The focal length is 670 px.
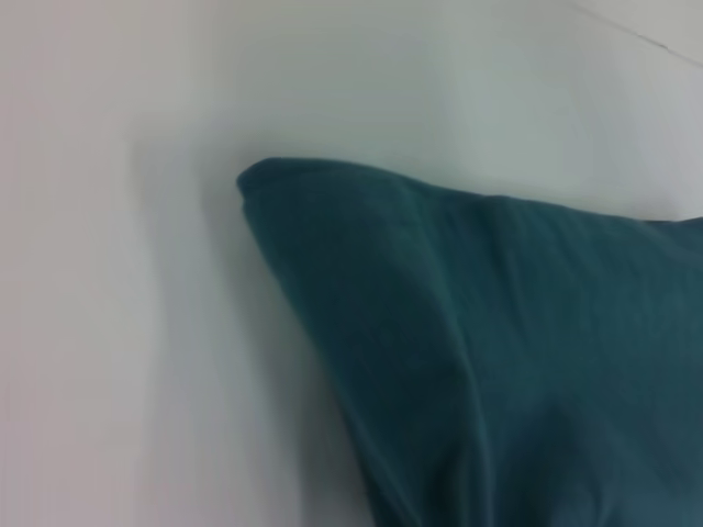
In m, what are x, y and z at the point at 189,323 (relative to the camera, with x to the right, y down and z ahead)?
(-0.047, 0.017, 0.202)

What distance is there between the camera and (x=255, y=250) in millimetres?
223

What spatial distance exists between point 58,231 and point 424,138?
0.157m

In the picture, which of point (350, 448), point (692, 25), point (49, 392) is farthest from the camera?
point (692, 25)

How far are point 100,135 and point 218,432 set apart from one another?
0.096 m

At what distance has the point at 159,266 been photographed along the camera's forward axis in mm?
203

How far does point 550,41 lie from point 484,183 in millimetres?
117

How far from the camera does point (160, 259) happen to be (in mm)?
204

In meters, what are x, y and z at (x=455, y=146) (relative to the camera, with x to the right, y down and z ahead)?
(0.049, -0.054, 0.297)

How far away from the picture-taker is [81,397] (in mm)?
179

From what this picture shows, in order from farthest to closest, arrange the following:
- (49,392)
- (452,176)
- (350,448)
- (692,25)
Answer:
(692,25) > (452,176) > (350,448) > (49,392)

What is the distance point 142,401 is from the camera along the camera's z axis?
0.188m

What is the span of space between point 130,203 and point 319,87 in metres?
0.095

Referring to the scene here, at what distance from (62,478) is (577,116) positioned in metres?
0.302

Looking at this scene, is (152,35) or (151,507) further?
(152,35)

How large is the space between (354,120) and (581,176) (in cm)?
14.1

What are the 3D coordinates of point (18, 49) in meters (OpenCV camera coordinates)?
(-0.096, -0.064, 0.199)

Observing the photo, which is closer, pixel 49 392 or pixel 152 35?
pixel 49 392

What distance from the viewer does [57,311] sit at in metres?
0.183

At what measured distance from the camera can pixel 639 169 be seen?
1.240ft

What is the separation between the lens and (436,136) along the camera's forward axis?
29.2 cm

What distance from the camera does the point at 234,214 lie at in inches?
8.77

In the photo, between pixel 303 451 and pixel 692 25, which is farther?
pixel 692 25
